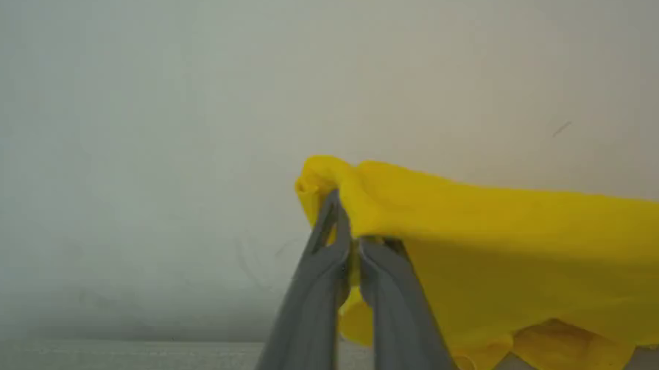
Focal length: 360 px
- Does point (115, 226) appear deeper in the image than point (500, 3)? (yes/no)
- yes
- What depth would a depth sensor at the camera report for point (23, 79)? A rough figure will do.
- Seen from the camera, point (23, 79) lies at a depth of 26 centimeters.
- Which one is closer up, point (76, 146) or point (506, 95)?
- Comparing how far point (76, 146) and point (506, 95) are from the camera, the nearer is point (506, 95).
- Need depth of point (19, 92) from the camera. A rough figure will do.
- From the look of it, point (19, 92) is 26 centimeters from the camera.
